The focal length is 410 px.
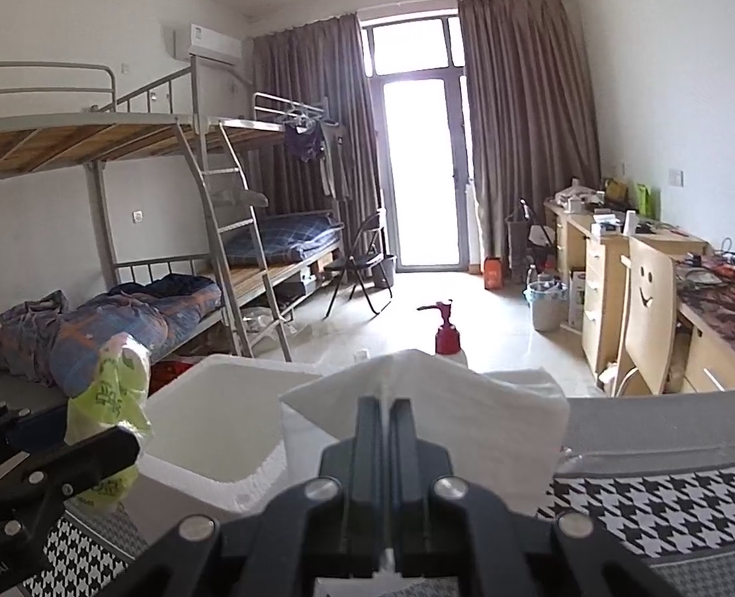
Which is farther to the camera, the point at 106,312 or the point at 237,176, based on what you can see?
the point at 237,176

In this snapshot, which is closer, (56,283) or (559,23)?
(56,283)

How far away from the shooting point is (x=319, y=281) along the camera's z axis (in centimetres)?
352.1

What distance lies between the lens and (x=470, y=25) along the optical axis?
9.887 ft

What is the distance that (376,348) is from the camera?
251.2 cm

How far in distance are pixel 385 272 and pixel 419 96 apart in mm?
1758

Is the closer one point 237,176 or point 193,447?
point 193,447

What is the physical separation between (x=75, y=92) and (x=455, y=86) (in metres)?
3.214

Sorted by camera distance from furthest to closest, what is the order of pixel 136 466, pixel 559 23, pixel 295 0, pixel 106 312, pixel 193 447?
pixel 295 0 > pixel 559 23 > pixel 106 312 > pixel 193 447 > pixel 136 466

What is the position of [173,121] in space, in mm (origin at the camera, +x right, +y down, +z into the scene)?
(-946, -860, 1675)

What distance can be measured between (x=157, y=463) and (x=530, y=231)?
3.169 metres

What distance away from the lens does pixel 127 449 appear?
0.139m

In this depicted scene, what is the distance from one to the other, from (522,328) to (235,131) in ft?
7.407

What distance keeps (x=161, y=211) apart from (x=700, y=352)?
3276 mm

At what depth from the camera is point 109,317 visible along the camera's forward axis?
51.44 inches

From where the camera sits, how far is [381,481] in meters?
0.081

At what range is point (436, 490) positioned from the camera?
2.85 inches

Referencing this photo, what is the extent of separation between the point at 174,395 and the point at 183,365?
1.762m

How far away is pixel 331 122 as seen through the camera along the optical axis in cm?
350.1

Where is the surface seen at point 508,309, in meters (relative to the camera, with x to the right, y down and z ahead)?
(1.031, 0.081, 2.854)

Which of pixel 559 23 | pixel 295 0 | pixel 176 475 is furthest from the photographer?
pixel 295 0

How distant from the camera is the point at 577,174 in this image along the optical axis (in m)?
3.185

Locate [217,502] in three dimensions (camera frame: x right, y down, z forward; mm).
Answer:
(-86, 115, 198)
